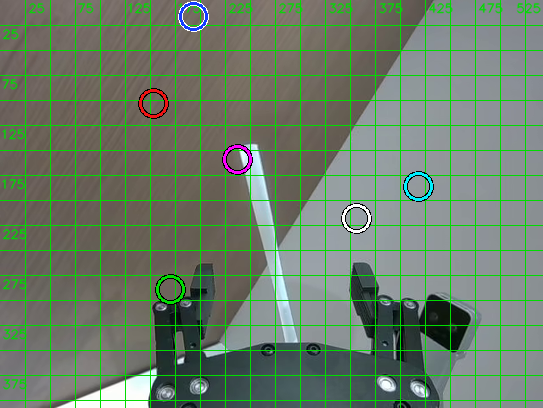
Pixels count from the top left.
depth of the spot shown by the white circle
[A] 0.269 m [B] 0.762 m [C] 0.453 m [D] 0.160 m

[B]

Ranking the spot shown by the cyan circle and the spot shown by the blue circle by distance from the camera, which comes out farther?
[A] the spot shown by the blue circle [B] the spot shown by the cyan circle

[B]

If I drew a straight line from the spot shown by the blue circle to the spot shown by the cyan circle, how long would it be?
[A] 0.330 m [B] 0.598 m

[B]

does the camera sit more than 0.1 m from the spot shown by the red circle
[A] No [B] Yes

[B]

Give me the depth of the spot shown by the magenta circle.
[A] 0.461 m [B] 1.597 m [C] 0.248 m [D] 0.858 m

[A]

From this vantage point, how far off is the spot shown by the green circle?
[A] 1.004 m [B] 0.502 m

[B]

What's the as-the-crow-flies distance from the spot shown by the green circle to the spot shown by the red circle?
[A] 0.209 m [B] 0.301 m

[B]

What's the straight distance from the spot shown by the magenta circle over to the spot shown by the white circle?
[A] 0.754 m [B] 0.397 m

[B]

